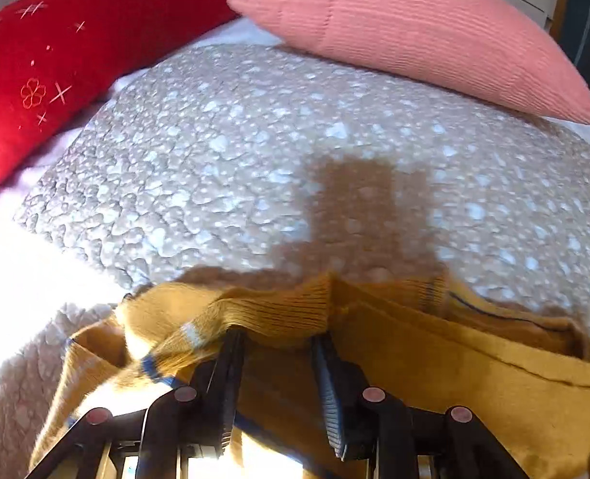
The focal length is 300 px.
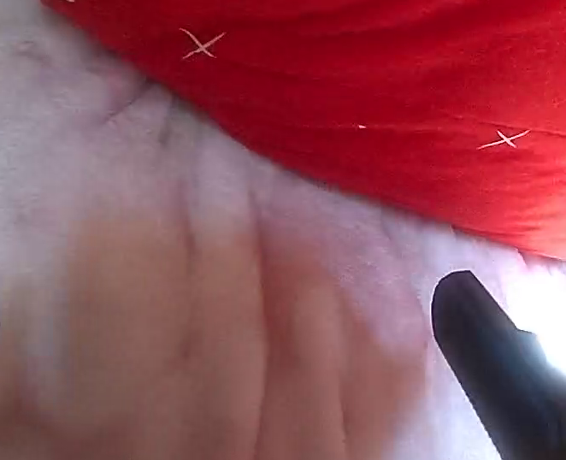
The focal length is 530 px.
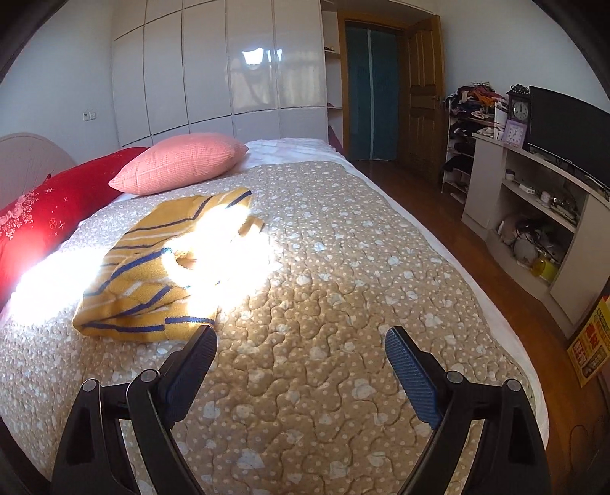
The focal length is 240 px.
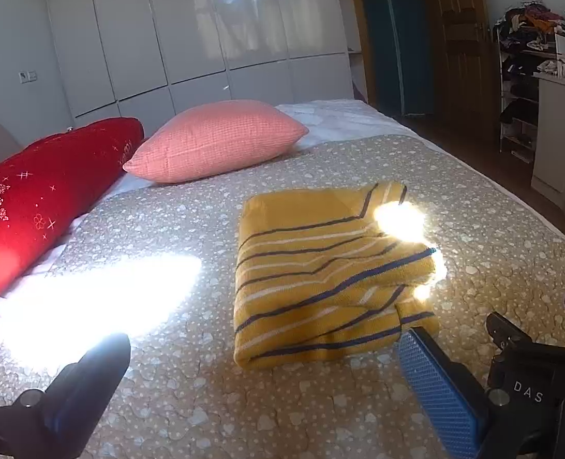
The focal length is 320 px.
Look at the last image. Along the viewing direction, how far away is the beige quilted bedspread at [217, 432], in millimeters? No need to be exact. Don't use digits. Two hundred twelve millimetres
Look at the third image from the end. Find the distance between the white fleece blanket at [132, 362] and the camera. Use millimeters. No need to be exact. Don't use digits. One hundred forty-seven millimetres
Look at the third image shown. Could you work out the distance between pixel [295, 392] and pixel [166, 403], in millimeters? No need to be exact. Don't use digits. One hundred thirteen millimetres
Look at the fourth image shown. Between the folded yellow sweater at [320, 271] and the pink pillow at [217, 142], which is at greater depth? The pink pillow
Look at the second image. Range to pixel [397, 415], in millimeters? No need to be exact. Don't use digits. Two hundred twenty-three millimetres
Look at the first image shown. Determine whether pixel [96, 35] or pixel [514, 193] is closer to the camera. Pixel [514, 193]
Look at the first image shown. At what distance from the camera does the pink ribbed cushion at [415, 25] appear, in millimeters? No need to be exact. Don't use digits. Two hundred nine millimetres
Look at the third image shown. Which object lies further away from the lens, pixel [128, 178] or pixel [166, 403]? Pixel [128, 178]
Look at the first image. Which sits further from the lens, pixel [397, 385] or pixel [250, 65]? Pixel [250, 65]
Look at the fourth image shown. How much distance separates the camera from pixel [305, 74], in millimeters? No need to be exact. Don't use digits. Two thousand thirty-three millimetres
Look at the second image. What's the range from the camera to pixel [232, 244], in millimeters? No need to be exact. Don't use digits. Two hundred one millimetres
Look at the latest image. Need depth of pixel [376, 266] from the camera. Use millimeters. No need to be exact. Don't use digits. Two hundred forty millimetres
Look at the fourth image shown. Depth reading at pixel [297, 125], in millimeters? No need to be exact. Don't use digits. Six hundred fifty-five millimetres
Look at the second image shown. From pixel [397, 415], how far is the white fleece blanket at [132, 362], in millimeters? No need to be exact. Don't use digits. One hundred twenty-nine millimetres
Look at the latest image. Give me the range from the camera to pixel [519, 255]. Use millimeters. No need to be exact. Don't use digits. Three hundred twenty millimetres
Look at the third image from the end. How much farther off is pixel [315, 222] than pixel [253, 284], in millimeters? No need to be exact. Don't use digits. Fifty-five millimetres
